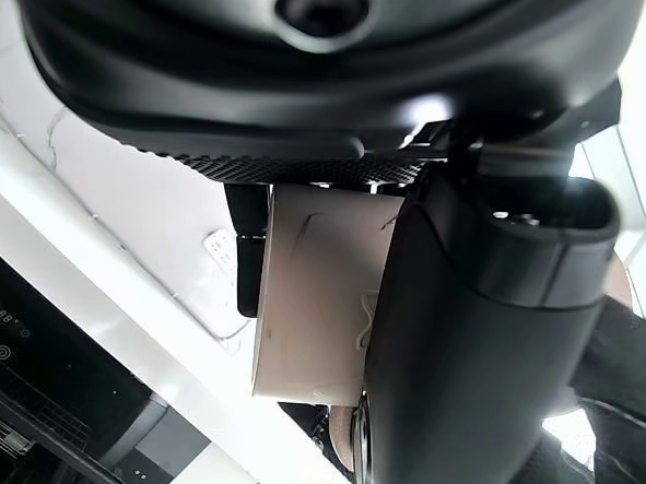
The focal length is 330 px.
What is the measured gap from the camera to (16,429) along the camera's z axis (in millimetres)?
334

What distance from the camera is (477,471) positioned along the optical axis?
64 mm

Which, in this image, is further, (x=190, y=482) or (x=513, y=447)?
(x=190, y=482)

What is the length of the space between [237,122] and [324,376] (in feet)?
0.216

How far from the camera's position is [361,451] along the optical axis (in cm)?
8.1

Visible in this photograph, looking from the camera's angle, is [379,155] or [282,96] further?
[379,155]

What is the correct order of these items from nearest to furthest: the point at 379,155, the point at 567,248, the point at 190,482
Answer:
the point at 567,248 < the point at 379,155 < the point at 190,482

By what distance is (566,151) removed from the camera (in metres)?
0.053

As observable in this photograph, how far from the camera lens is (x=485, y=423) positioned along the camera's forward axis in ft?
0.198

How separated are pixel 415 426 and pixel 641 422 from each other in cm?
5.2

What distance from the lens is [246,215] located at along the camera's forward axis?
4.78 inches

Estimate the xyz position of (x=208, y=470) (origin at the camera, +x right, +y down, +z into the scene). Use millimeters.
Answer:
(-136, 271, 388)

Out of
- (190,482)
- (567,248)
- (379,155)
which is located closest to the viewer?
(567,248)

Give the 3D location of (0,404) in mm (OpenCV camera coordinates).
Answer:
(-321, 162, 328)

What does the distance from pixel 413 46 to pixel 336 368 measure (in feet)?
0.243

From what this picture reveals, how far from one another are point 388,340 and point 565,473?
6.0 centimetres

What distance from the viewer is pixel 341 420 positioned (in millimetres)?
92

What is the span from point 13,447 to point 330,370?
446mm

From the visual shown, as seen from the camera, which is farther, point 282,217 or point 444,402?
point 282,217

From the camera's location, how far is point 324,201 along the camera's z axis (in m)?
0.093

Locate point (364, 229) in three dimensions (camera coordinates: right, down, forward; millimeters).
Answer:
(11, -3, 91)

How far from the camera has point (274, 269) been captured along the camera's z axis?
0.088 meters
